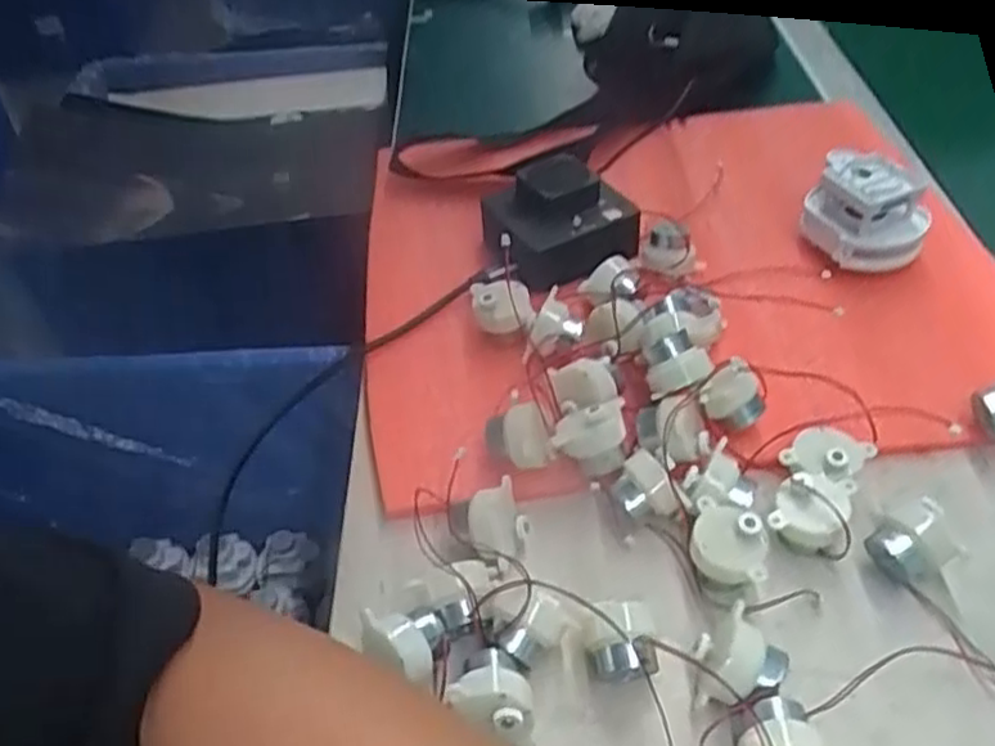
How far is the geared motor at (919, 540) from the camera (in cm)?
37.0
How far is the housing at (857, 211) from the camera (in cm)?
51.0
